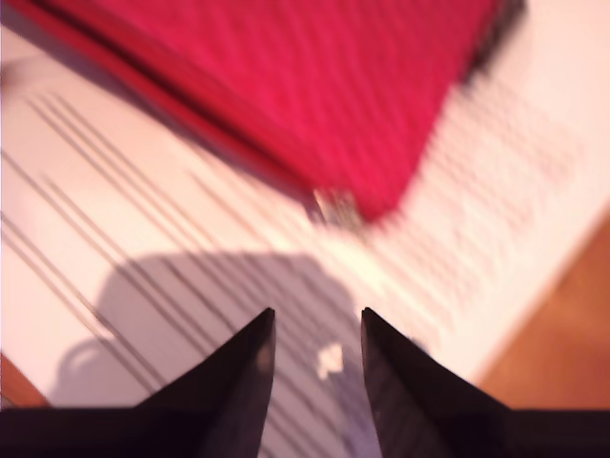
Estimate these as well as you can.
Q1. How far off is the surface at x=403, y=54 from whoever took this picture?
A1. Roughly 14.9cm.

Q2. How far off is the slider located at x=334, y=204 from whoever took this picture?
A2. Roughly 14.6cm.

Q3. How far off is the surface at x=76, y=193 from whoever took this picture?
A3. Roughly 15.9cm.

